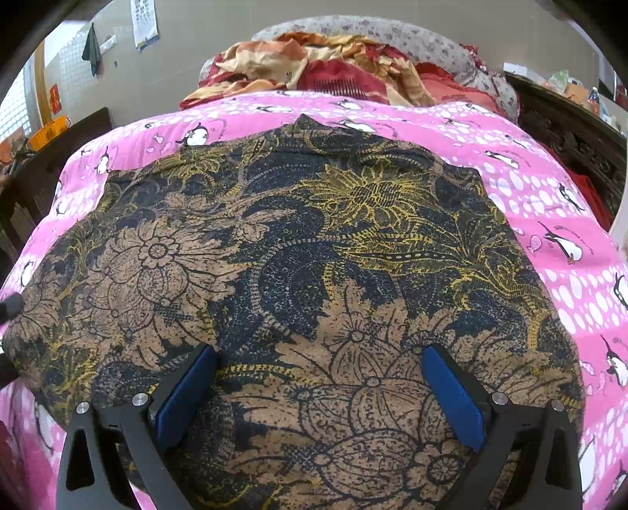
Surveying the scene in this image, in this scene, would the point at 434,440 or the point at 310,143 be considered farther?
the point at 310,143

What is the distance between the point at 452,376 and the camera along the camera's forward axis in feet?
0.25

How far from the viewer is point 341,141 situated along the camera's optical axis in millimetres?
190

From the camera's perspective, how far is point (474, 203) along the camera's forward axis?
0.16m

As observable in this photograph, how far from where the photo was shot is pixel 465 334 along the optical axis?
105mm

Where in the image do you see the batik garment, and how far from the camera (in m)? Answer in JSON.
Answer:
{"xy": [298, 255], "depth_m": 0.132}

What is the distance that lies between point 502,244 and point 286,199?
15.8cm

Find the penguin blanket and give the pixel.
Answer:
(550,188)

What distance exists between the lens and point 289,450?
0.257 ft

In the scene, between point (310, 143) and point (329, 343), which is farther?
point (310, 143)

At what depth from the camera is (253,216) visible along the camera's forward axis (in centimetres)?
15.7

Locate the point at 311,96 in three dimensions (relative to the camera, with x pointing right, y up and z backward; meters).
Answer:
(-0.008, 0.312, -0.337)

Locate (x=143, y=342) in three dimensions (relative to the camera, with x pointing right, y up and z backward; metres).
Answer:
(-0.095, -0.037, -0.106)

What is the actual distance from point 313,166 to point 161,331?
6.30 inches

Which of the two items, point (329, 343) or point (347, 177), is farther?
point (347, 177)

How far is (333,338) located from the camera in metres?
0.11

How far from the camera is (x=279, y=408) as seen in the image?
0.09m

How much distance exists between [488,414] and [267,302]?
10.5 cm

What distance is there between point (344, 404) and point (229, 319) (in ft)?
0.22
